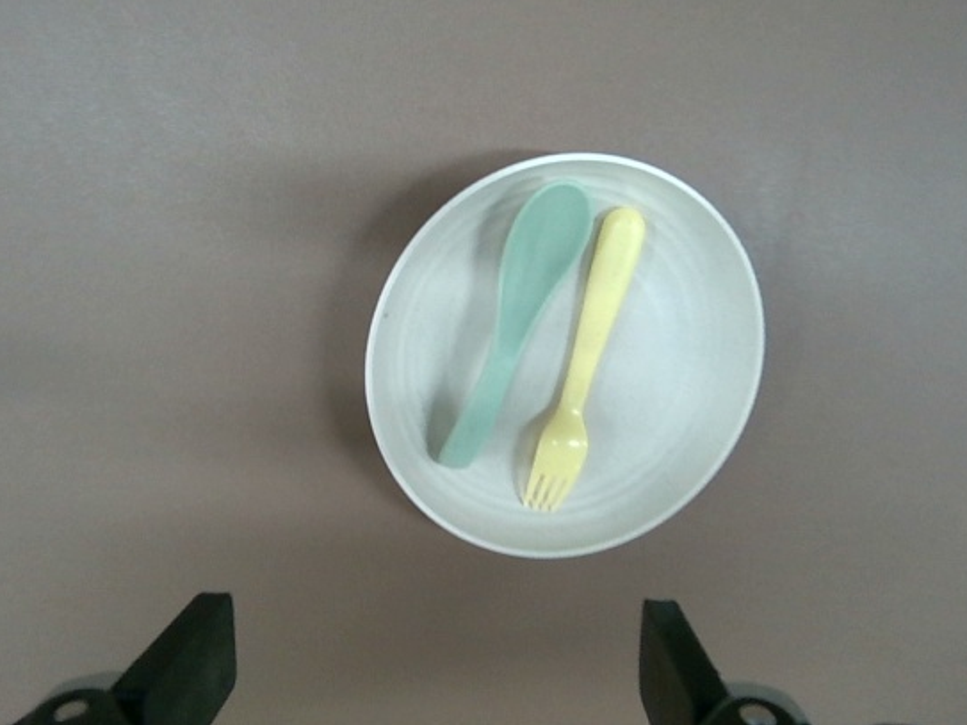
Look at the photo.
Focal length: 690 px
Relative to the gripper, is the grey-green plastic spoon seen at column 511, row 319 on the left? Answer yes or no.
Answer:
no
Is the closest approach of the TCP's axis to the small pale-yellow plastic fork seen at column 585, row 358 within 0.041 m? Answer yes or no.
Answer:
no
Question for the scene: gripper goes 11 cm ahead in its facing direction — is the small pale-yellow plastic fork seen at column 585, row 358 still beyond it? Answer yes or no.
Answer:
yes
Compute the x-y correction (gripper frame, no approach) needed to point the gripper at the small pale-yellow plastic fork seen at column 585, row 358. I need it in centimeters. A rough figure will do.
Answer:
right 6 cm and up 5 cm
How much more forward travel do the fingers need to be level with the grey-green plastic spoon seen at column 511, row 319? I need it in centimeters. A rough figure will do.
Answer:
17 cm
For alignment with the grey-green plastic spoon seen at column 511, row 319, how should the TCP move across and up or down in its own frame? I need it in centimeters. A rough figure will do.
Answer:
right 2 cm and up 7 cm
